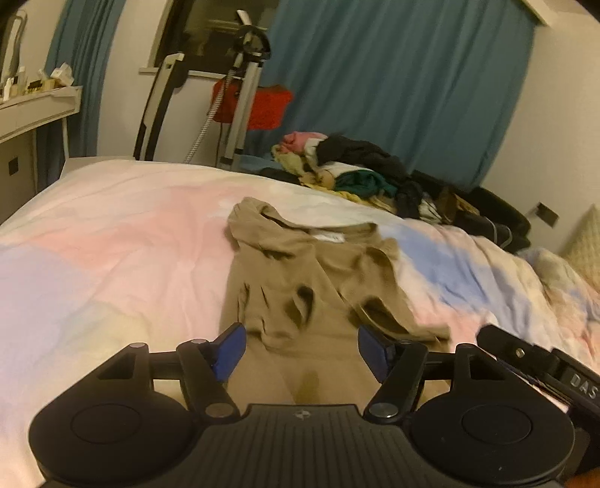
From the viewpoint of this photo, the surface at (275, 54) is 115.9 cm away.
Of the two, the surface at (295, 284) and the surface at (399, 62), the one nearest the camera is the surface at (295, 284).
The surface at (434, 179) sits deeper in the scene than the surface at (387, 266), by 128.9 cm.
